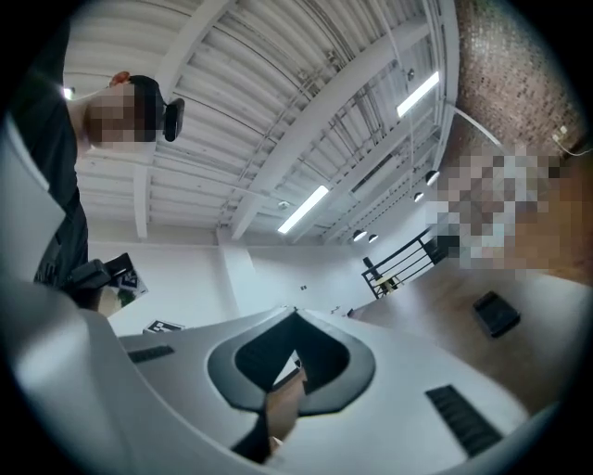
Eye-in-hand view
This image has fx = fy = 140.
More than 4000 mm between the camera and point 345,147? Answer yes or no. no
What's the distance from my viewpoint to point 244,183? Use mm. It's roughly 2148 mm from the lens.
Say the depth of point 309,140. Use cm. Somewhere near 162.9 cm.
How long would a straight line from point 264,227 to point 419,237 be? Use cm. 351.1 cm
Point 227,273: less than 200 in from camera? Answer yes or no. yes
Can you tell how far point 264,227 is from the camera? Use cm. It's roughly 344.7 cm from the lens.
